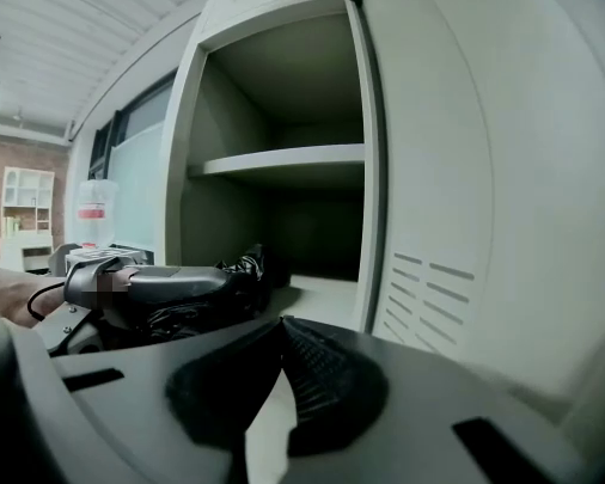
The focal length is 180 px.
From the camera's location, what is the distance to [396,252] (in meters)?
0.131

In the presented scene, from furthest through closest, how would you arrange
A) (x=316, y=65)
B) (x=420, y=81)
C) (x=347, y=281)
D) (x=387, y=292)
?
(x=347, y=281), (x=316, y=65), (x=387, y=292), (x=420, y=81)

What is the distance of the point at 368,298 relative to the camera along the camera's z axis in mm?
151

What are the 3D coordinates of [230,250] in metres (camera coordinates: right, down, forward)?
(-0.144, 0.018, 0.344)

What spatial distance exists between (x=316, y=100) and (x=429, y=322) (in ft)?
1.574

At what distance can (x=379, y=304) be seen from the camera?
149 mm

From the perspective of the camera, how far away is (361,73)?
0.124 meters

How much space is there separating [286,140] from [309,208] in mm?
233

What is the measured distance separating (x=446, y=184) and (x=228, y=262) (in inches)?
13.81

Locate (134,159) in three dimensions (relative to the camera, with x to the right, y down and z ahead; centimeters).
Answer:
(-175.8, -83.6, 131.7)

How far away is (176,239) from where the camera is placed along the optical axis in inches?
8.51

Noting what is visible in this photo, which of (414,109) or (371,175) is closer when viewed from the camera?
(414,109)

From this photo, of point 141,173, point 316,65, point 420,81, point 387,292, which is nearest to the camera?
point 420,81

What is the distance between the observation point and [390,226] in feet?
0.457

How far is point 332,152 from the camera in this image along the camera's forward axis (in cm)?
18.6

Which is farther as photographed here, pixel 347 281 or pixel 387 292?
pixel 347 281

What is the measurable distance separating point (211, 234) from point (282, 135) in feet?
1.372

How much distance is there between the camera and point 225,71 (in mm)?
236

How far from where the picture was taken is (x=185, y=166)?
214mm

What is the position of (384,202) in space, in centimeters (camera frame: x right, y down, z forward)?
(7.0, -3.2, 14.5)

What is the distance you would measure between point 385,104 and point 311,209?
0.422m

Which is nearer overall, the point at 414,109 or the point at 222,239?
the point at 414,109

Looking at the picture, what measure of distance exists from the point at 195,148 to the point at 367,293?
0.983 ft
